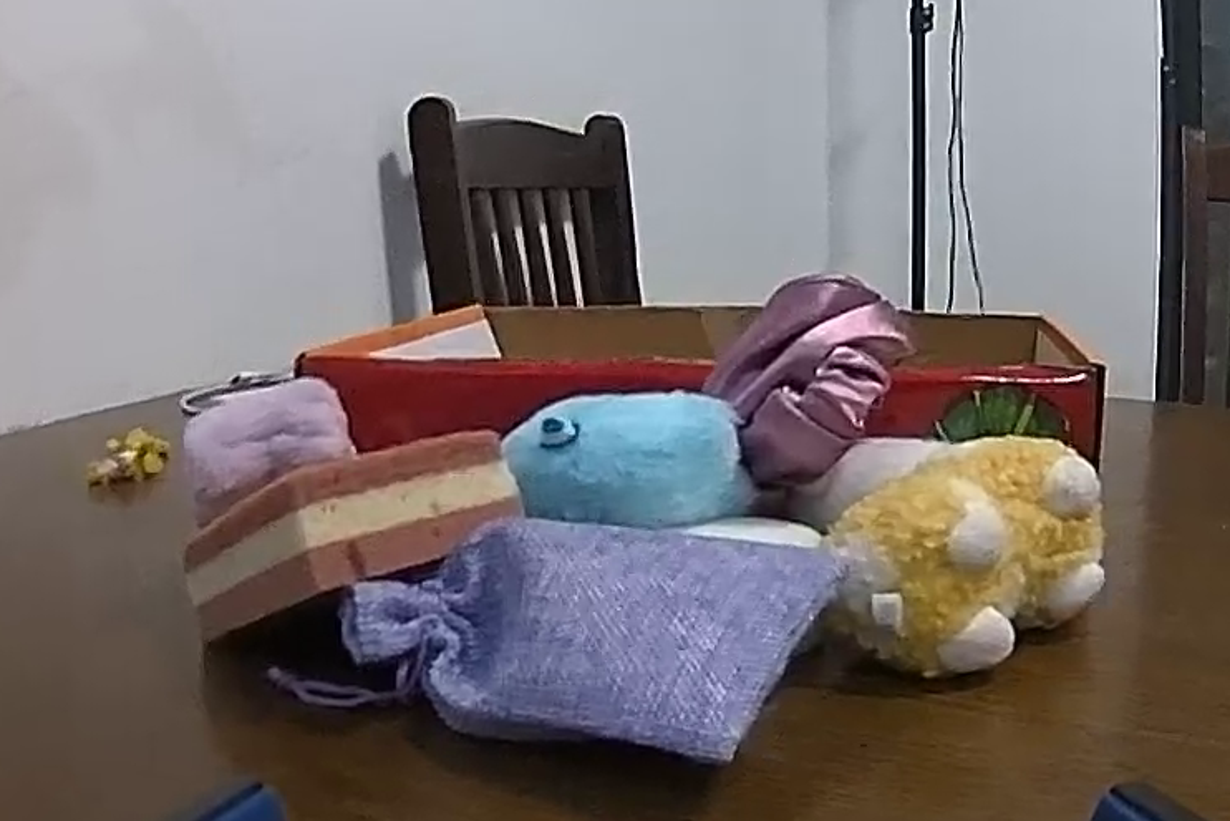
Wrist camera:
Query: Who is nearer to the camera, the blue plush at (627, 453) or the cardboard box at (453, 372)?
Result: The closer one is the blue plush.
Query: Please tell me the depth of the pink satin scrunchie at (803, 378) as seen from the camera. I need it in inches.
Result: Estimated at 15.3 inches.
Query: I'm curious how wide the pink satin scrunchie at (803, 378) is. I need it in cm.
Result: Probably around 7.0 centimeters.
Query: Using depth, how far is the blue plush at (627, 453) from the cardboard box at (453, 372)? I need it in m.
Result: Estimated: 0.146 meters.
